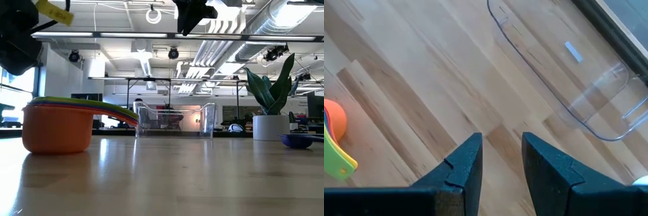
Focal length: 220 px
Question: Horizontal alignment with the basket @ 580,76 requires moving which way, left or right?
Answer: right

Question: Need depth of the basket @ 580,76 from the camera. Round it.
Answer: approx. 38 cm

